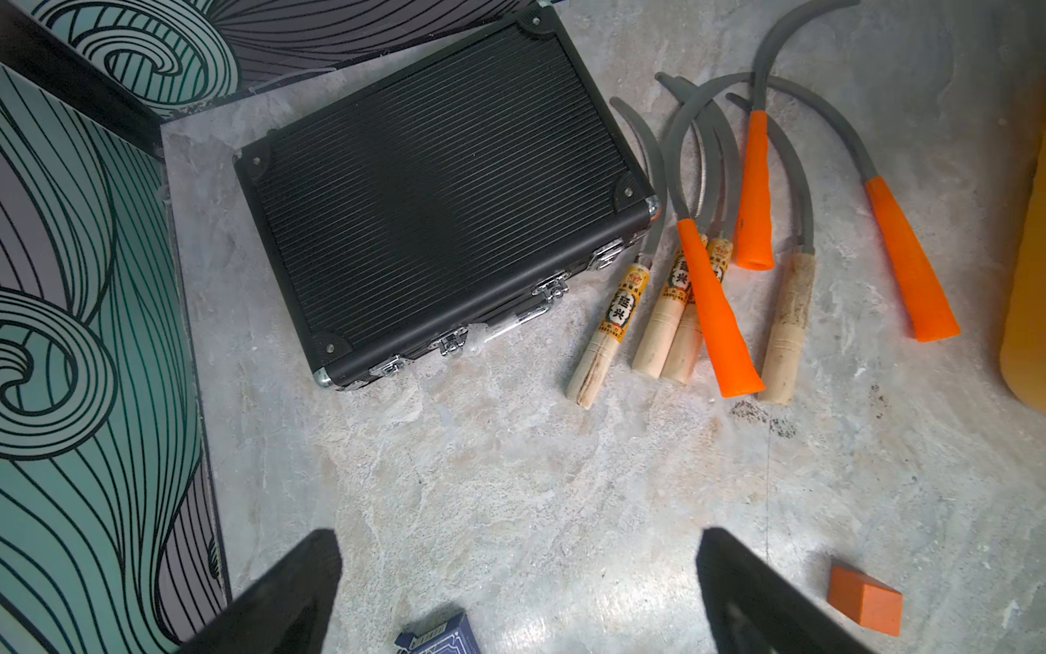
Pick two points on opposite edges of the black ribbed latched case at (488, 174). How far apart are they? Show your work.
Real size: about 29.1 cm
Edge pixels: (277, 278), (610, 115)
Size in pixels = sqrt((610 - 277)^2 + (278 - 115)^2) = 371 px
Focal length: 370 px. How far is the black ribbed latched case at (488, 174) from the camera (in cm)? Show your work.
Depth = focal length * real size / size in pixels = 370 * 29.1 / 371 = 29.0 cm
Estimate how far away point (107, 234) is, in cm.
34.4
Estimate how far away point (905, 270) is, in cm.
31.9
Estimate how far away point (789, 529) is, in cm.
30.8
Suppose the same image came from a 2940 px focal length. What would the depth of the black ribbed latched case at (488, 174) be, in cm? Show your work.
Depth = focal length * real size / size in pixels = 2940 * 29.1 / 371 = 230.6 cm
